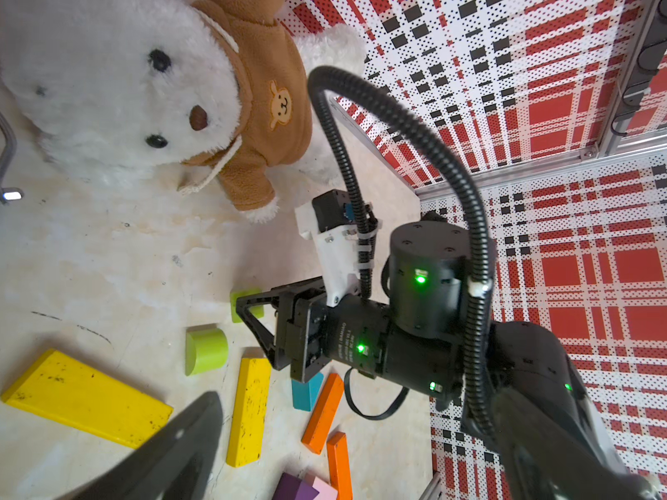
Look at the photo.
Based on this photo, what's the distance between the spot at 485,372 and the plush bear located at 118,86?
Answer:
around 10.3 in
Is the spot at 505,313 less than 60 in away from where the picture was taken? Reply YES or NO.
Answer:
YES
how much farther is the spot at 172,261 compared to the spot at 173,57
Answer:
around 3.0 in
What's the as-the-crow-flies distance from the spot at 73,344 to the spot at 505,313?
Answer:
around 31.1 in
